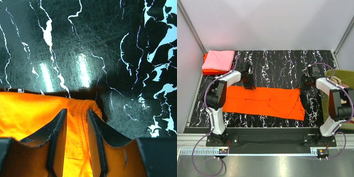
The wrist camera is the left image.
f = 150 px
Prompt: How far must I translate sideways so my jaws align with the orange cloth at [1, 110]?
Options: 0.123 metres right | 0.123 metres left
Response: 0.123 metres left

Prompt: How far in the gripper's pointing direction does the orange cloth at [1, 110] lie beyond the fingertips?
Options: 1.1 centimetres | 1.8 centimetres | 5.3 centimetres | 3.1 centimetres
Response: 5.3 centimetres

